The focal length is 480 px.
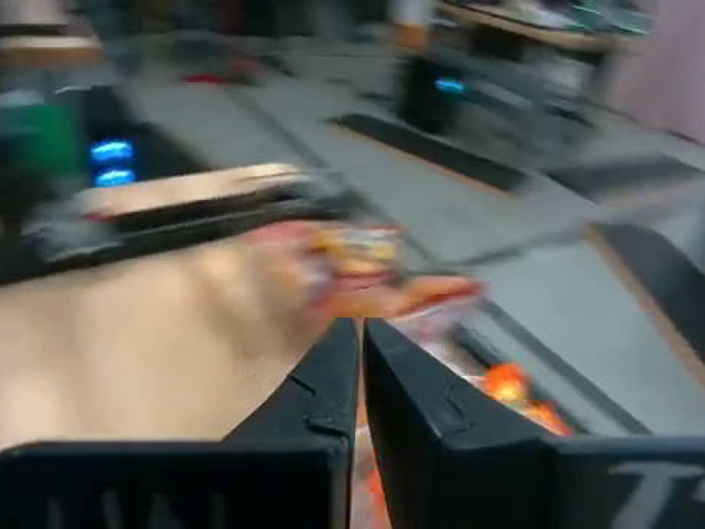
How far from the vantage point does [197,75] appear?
4.137 m

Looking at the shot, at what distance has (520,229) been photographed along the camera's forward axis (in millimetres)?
2656

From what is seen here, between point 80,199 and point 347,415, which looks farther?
point 80,199

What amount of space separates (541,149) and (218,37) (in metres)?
3.093

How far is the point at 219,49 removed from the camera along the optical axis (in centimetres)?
451.5

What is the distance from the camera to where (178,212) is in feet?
1.999

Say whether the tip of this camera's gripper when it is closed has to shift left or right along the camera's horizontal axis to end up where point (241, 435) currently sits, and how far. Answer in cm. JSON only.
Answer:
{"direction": "left", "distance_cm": 1.8}

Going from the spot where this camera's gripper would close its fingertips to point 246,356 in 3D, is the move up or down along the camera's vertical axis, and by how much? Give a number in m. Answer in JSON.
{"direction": "down", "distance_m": 0.069}

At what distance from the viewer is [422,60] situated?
3.498 meters

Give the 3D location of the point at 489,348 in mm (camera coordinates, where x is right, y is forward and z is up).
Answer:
(137, 489, -85)

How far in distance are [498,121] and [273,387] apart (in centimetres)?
377.6

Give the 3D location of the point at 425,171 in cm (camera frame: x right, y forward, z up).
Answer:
(46.6, 313.6, 60.5)

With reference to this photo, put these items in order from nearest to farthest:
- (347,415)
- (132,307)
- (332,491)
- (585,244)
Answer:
(332,491) → (347,415) → (132,307) → (585,244)

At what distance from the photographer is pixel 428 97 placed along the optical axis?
3.571 m

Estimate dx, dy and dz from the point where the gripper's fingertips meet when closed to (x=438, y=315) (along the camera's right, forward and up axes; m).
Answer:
(0.065, 0.285, -0.023)

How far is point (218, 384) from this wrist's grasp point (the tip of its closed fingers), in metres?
0.342

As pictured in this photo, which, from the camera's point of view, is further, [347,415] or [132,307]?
[132,307]

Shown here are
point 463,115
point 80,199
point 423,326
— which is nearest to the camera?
point 423,326

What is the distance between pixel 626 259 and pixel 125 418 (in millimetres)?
2710

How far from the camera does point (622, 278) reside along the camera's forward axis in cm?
238.0

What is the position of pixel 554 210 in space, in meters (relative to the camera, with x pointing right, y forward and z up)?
(1.196, 2.910, 0.319)

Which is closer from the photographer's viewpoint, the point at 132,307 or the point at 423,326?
the point at 423,326

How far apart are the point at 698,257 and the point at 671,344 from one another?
3.156ft

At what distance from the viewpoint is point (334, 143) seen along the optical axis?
3.337 m

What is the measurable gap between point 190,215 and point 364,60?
481.6cm

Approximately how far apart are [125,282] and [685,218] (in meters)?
3.467

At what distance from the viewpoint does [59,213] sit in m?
0.545
